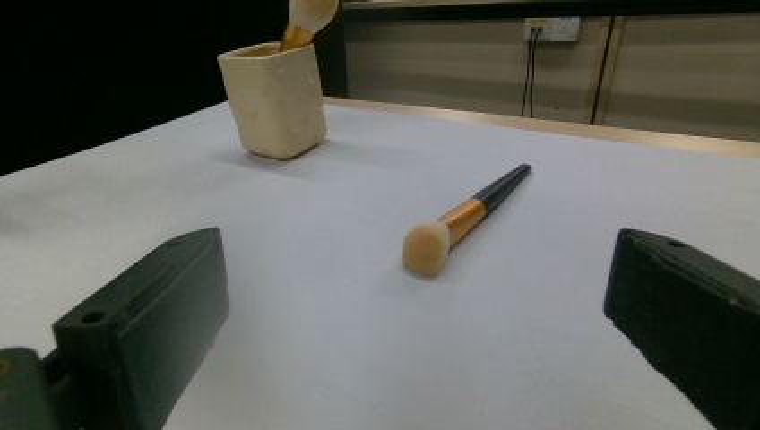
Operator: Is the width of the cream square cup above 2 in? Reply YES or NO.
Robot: YES
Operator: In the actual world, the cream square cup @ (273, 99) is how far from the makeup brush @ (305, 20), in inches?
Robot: I get 3.3 in.
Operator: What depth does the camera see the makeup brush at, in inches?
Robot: Looks like 15.1 in.
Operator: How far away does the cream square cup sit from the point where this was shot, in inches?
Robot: About 15.1 in from the camera.
